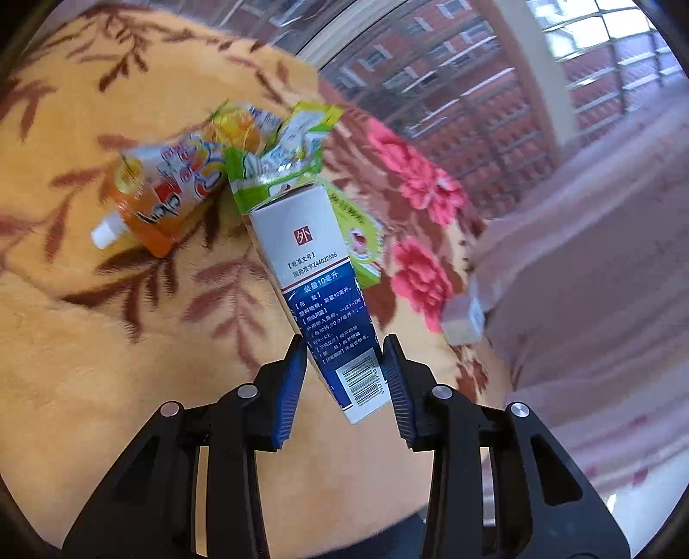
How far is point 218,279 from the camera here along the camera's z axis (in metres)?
0.195

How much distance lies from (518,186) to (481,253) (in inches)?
18.40

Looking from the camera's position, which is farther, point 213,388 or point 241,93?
point 241,93

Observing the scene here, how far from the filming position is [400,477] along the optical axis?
0.217m

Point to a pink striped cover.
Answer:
(603,258)

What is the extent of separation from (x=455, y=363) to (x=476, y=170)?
0.675 meters

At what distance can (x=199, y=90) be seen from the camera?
0.720 ft

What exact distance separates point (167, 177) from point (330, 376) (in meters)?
0.164

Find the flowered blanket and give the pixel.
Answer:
[86, 344]

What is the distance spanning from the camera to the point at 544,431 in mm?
51

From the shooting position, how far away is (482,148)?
0.692m

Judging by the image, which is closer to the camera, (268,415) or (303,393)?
(268,415)

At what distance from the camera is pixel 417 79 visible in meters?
0.494

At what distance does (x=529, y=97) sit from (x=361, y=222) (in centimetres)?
57.5

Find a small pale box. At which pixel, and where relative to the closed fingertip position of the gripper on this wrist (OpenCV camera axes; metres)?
(463, 320), offset (0.195, 0.034, 0.278)

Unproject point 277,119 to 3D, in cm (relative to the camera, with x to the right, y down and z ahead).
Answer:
(-8.7, -20.0, 27.9)

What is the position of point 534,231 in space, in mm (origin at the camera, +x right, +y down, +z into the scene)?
(446, -114, 507)

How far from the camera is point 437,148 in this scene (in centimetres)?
69.6

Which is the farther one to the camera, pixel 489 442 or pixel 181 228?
pixel 181 228

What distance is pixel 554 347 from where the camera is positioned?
57.4 cm

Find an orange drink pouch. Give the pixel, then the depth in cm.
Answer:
(168, 194), 14.7 cm
